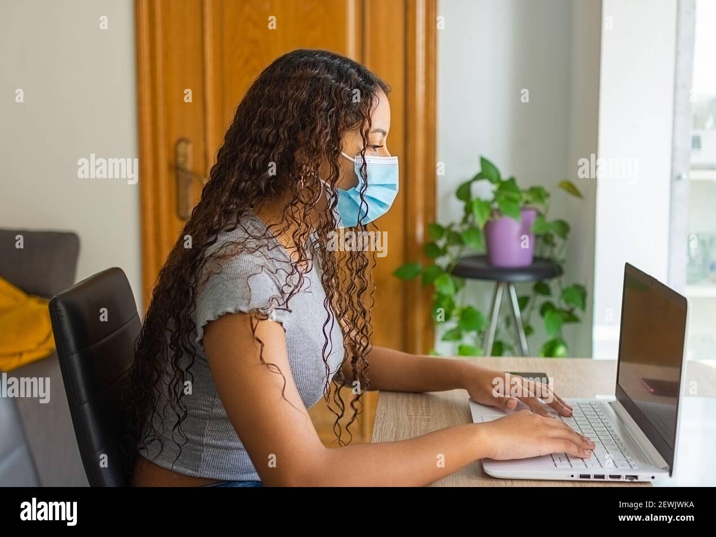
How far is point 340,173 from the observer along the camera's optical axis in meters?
1.30

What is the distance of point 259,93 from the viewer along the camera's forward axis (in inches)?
49.8

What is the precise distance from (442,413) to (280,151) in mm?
532

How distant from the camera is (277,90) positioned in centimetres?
125

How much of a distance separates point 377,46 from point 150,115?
901 mm

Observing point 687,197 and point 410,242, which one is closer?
point 687,197

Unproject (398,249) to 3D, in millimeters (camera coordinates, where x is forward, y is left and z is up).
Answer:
(3031, -153, 73)

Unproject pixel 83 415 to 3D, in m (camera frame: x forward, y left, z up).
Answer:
(1.19, 0.41, -0.22)

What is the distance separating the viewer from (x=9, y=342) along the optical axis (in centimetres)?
254

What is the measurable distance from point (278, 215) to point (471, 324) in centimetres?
160

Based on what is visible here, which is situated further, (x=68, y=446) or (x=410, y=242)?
(x=410, y=242)

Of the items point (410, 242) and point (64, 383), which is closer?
point (64, 383)

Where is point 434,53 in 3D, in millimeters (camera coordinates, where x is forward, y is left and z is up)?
(2918, -280, 784)

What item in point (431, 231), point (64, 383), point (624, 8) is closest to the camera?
point (64, 383)

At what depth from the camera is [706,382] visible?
5.05 feet

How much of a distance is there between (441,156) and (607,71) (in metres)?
0.73

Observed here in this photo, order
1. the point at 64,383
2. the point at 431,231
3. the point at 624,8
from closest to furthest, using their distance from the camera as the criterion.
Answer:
the point at 64,383 → the point at 624,8 → the point at 431,231

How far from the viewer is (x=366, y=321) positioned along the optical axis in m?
1.45

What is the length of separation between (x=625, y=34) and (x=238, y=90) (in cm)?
139

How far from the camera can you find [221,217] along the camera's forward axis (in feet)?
3.96

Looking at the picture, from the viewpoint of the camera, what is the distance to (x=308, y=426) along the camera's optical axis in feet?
3.38

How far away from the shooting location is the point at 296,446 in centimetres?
100
